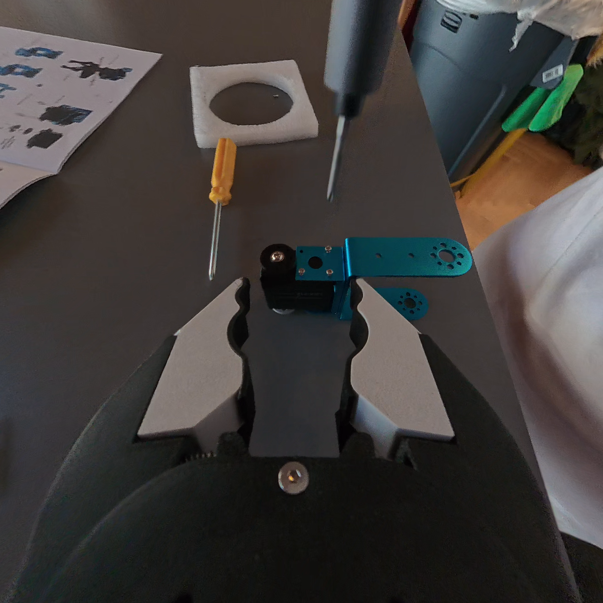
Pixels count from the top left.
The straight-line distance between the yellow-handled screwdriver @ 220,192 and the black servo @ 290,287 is 5 inches.
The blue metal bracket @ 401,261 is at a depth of 5 inches.
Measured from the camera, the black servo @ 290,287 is 6 inches away.
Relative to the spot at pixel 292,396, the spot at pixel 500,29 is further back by 25 inches.
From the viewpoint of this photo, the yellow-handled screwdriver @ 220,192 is 8 inches away.
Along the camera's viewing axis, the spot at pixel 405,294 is 7 inches out.
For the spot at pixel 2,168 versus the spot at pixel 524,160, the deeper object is the spot at pixel 524,160.
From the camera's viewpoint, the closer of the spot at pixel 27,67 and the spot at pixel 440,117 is the spot at pixel 27,67.
